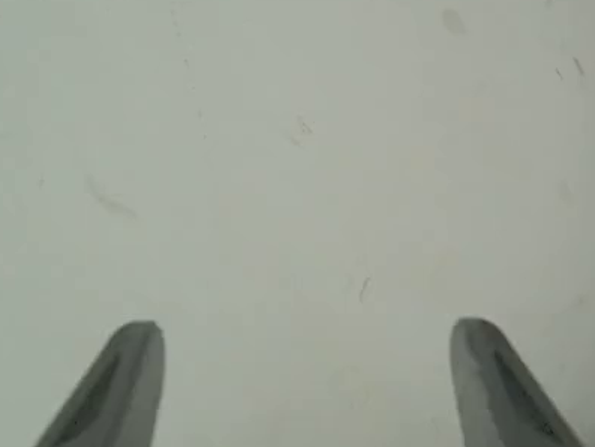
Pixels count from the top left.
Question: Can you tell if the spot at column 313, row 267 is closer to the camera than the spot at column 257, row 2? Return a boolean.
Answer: False

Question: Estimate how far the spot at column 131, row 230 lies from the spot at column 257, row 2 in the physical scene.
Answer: 126 mm.

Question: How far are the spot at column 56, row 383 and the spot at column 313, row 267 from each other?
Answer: 147 mm.

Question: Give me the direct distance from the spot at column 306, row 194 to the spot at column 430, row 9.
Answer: 113 mm.

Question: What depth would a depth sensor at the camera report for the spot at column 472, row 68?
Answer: 394 mm.

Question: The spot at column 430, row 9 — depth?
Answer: 374 mm.

